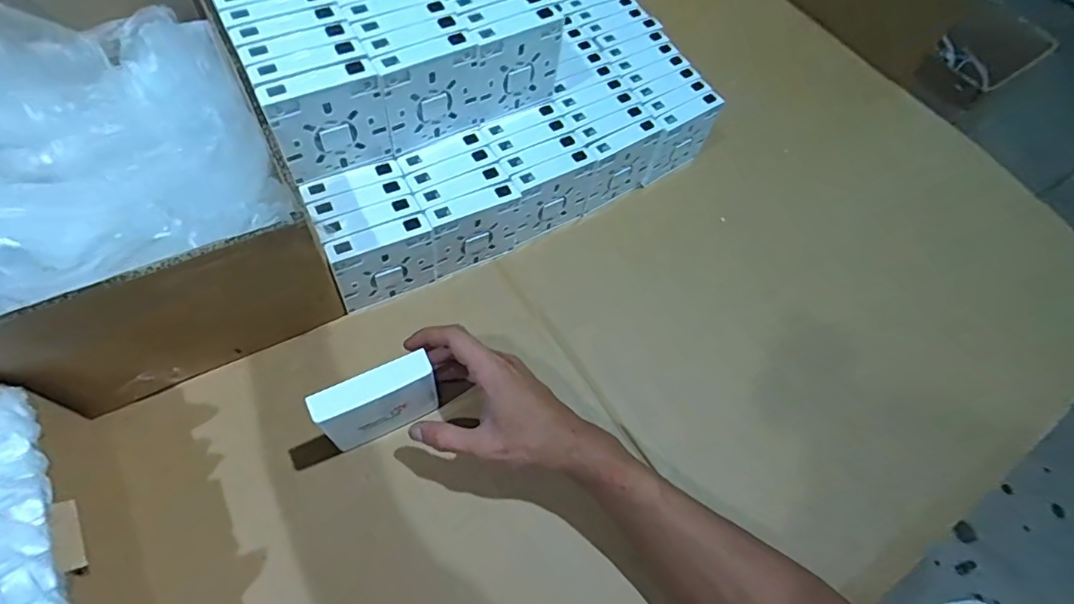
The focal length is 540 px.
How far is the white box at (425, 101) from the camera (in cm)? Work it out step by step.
Opposite edges: (381, 88), (477, 60)
Physical size ≈ 8.5 cm
Size in the image = √((477 - 381)² + (88 - 60)²) = 100 px
Depth = focal length · physical size / size in the image = 540 · 8.5 / 100 = 45.9 cm
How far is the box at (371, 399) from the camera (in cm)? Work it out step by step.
Opposite edges: (311, 420), (433, 369)
Physical size ≈ 10.0 cm
Size in the image = √((433 - 311)² + (420 - 369)²) = 132 px
Depth = focal length · physical size / size in the image = 540 · 10.0 / 132 = 40.9 cm
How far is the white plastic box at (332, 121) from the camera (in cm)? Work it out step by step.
Opposite edges: (272, 136), (385, 102)
Physical size ≈ 9.5 cm
Size in the image = √((385 - 272)² + (136 - 102)²) = 118 px
Depth = focal length · physical size / size in the image = 540 · 9.5 / 118 = 43.5 cm
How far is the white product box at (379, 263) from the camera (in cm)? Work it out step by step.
Opposite edges: (331, 270), (433, 234)
Physical size ≈ 9.5 cm
Size in the image = √((433 - 331)² + (270 - 234)²) = 108 px
Depth = focal length · physical size / size in the image = 540 · 9.5 / 108 = 47.5 cm
